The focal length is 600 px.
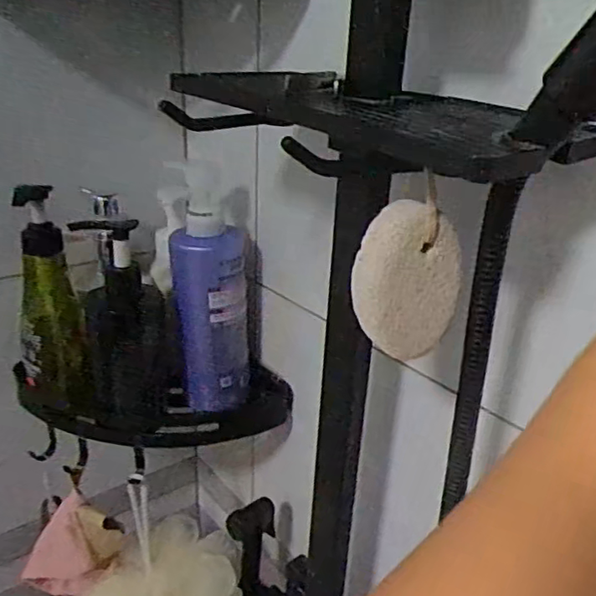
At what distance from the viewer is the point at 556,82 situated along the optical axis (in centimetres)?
24.2

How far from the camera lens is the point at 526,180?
0.908 feet

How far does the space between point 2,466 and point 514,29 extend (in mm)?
533

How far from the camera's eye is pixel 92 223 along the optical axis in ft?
1.690

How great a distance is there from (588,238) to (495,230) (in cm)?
7.1

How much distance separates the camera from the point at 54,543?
55.8 cm

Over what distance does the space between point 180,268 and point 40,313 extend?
0.430 feet

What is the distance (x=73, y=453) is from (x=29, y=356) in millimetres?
97

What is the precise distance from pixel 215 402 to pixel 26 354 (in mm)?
182

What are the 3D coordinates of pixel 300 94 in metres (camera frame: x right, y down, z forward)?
(0.001, -0.114, 0.338)

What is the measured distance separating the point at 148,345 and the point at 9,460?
0.159 metres

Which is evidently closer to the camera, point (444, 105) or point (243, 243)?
point (444, 105)

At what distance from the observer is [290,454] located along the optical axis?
2.100 feet

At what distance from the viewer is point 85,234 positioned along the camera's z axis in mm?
521

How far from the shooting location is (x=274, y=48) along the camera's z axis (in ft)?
1.694

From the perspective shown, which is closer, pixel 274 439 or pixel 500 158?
pixel 500 158

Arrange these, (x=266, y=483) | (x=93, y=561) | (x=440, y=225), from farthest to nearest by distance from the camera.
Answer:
(x=266, y=483) > (x=93, y=561) > (x=440, y=225)

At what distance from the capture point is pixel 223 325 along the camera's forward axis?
0.569 metres

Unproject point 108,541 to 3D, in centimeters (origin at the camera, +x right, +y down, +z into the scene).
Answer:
(-17.7, 22.7, 56.3)

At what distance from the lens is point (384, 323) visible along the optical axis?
309mm

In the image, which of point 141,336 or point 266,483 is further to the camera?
point 266,483

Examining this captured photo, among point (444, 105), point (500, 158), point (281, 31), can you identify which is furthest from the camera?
point (281, 31)

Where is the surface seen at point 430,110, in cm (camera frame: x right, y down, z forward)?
(7.1, -10.1, 32.4)
